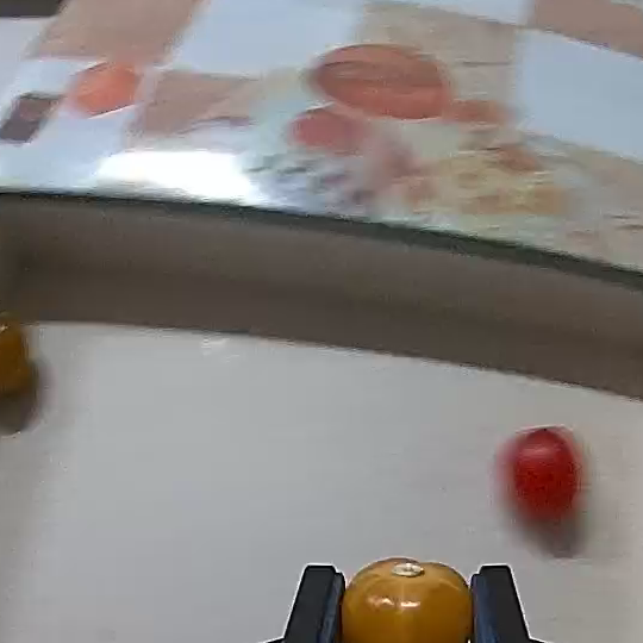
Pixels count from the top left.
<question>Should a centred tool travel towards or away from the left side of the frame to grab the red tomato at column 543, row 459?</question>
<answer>away from</answer>
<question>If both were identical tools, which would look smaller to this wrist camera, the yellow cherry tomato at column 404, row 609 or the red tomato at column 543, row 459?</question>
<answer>the red tomato</answer>
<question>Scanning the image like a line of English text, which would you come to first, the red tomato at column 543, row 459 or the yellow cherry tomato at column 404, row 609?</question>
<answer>the yellow cherry tomato</answer>
